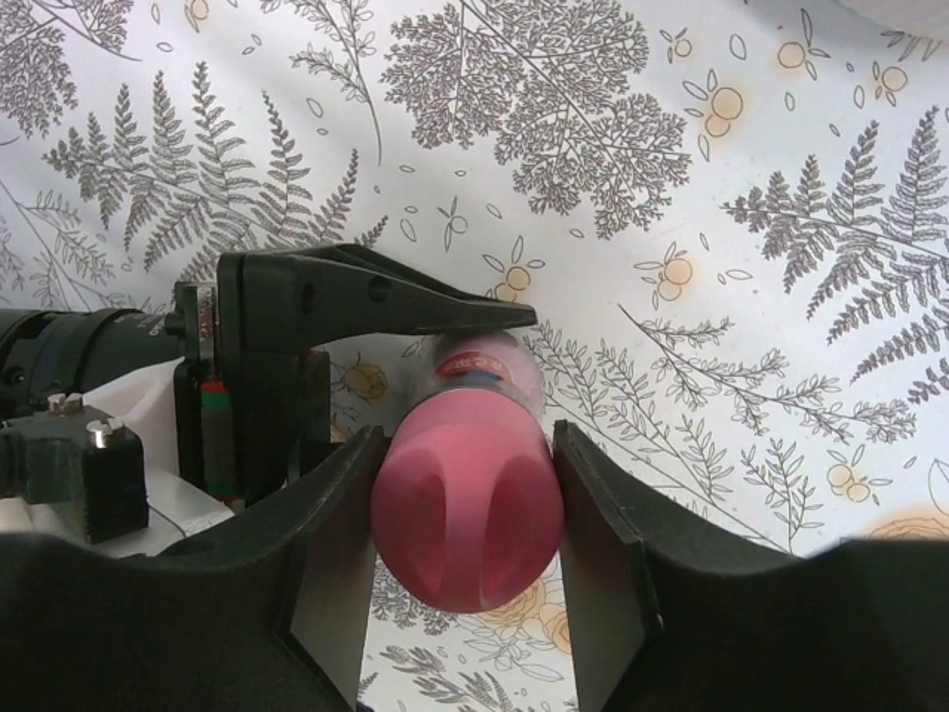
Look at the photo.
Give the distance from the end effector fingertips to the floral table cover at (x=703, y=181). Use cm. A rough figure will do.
13

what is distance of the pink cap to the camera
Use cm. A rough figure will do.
11

